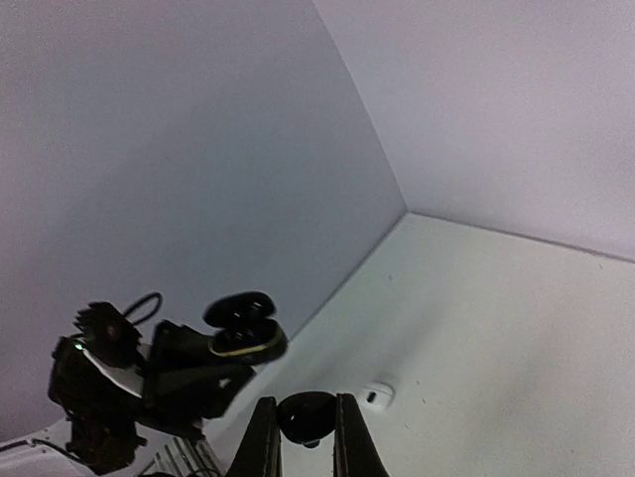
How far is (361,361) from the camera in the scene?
1.920 feet

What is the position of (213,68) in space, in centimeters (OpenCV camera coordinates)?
(-15.9, -28.0, 49.6)

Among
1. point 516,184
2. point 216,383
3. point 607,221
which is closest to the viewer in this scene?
point 216,383

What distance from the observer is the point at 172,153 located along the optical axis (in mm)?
491

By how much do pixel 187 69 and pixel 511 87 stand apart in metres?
0.513

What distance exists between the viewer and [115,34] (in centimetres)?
38.9

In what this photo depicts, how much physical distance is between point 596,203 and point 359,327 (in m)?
0.505

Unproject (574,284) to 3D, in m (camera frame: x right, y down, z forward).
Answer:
(0.459, 0.079, 0.466)

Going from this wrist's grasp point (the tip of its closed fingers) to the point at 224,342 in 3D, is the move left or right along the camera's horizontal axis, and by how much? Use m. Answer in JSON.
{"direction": "left", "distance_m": 0.060}

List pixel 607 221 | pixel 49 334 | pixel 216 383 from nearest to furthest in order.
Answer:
pixel 216 383
pixel 49 334
pixel 607 221

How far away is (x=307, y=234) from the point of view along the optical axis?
2.228 ft

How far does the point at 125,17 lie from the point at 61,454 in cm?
59.3

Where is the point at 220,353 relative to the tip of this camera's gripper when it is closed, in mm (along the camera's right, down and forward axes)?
(-62, 28, 131)

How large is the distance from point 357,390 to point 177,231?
40.2cm

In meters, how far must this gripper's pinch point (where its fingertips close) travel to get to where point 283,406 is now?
0.010

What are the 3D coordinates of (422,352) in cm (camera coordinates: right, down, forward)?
(19.0, 19.3, 54.0)

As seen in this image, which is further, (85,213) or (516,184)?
(516,184)

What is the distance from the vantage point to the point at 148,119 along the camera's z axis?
17.97 inches

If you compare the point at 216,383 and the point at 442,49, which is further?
the point at 442,49

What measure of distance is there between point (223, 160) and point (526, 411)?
0.608m

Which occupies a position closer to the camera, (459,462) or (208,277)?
(459,462)

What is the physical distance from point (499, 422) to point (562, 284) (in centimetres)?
26.8

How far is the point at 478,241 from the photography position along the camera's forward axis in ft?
2.160

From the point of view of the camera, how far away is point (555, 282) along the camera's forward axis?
0.493 meters

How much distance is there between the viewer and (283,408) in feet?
0.287

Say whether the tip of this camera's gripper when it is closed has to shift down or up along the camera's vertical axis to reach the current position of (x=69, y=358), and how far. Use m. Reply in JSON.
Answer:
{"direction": "down", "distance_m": 0.057}

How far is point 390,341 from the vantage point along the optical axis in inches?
23.21
